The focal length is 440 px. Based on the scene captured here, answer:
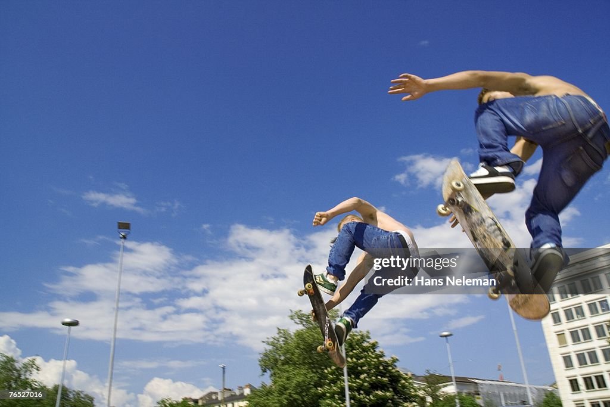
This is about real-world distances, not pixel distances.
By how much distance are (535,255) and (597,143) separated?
1.04 meters

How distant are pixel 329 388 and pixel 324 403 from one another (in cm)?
128

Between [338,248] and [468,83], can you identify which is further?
[338,248]

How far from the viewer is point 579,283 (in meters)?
3.94

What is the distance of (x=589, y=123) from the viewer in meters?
3.43

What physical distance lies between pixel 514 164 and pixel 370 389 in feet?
106

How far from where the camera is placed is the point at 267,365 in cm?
4506

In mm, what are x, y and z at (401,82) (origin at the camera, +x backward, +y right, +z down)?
(-4160, 921, -1150)

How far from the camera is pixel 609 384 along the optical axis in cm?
4828

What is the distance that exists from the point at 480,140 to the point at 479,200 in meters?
0.60

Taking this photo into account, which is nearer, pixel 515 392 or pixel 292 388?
pixel 292 388

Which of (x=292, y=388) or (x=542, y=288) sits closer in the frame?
(x=542, y=288)

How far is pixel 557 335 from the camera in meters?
49.0

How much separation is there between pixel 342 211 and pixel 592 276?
2.55 meters

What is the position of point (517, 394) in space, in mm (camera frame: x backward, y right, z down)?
(-45594, 22202, 19935)

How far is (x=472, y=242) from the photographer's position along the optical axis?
11.8ft

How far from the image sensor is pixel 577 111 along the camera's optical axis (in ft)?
11.3

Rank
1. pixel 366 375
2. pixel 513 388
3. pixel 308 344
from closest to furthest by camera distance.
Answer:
pixel 366 375 → pixel 308 344 → pixel 513 388

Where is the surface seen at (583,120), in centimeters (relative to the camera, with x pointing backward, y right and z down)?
(-342, 218, -65)

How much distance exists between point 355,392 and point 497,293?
31423 mm

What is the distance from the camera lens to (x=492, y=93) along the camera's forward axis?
3.82 meters

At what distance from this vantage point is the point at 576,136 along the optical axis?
3461 mm

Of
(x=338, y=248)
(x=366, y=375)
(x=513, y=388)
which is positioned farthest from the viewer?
(x=513, y=388)
